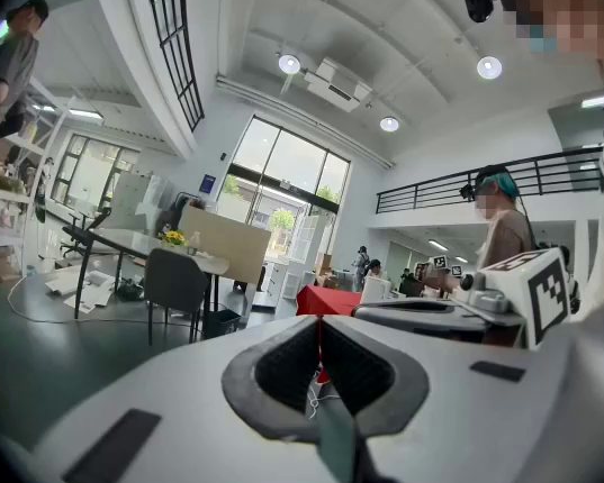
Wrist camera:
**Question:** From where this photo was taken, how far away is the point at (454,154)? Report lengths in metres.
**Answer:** 3.0 meters

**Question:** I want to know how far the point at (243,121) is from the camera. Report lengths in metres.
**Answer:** 4.1 meters

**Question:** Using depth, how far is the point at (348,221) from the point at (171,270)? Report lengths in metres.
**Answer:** 4.9 meters

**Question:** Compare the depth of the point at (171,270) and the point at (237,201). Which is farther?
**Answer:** the point at (237,201)

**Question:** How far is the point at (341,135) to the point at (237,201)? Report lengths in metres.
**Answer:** 3.7 meters

